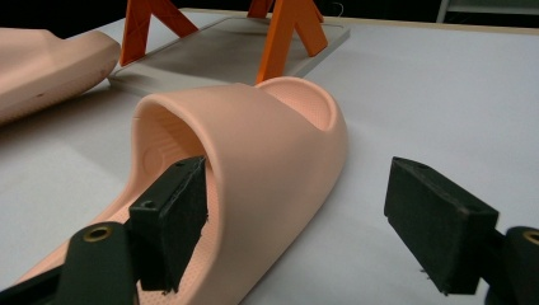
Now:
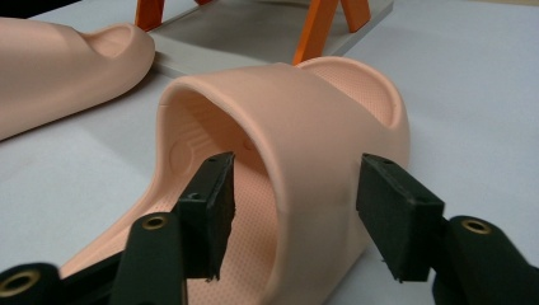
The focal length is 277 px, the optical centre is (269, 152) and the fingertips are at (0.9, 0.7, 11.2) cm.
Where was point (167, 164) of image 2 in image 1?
[141, 167]
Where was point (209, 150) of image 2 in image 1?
[178, 155]
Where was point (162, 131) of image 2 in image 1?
[135, 139]
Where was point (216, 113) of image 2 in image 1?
[181, 124]
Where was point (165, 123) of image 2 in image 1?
[138, 133]
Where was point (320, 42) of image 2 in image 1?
[280, 65]
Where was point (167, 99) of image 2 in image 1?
[139, 113]
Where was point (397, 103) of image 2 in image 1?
[333, 112]
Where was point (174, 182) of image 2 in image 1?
[147, 183]
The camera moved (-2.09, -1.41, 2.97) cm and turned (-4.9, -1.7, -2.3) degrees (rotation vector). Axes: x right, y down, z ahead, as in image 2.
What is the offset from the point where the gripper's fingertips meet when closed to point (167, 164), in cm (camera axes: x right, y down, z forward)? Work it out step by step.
Match in image 1: (141, 167)
Lens distortion: small
Without the rotation = (141, 167) rotated by (4.9, 1.7, 2.3) degrees = (151, 138)
Shift in y = 138 - 164 = -26 px
Pixels from centre = 138 - 152 = -14 px
Depth = (focal length × move down - pixels from centre × move ahead) / shift = (277 × (-1.41) - (-14) × 2.97) / (-26) = (-390.57 - (-41.58)) / (-26) = -348.99 / (-26) = 13.4 cm
Right of the camera = (x - centre x) × depth / focal length = (167 - 269) × 13.4 / 277 = -4.9 cm
Down from the camera = (y - centre y) × depth / focal length = (164 - 152) × 13.4 / 277 = 0.6 cm
From the fingertips = (right, down, depth) - fingertips = (-4.9, 0.6, 13.4) - (0.9, 0.7, 11.2) = (-5.8, -0.1, 2.2) cm
If I closed now, would that point be between the fingertips? no
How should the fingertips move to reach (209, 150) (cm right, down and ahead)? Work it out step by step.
Match in image 1: (178, 155)
Lens distortion: small
Without the rotation = (178, 155) rotated by (4.9, 1.7, 2.3) degrees = (187, 128)
Shift in x = 187 - 209 = -22 px
Pixels from centre = 187 - 269 = -82 px
Depth = (focal length × move right - pixels from centre × move ahead) / shift = (277 × (-2.09) - (-82) × 2.97) / (-22) = (-578.93 - (-243.54)) / (-22) = -335.39 / (-22) = 15.2 cm
Right of the camera = (x - centre x) × depth / focal length = (209 - 269) × 15.2 / 277 = -3.3 cm
Down from the camera = (y - centre y) × depth / focal length = (150 - 152) × 15.2 / 277 = -0.1 cm
From the fingertips = (right, down, depth) - fingertips = (-3.3, -0.1, 15.2) - (0.9, 0.7, 11.2) = (-4.2, -0.8, 4.0) cm
If I closed now, would that point be between the fingertips? no
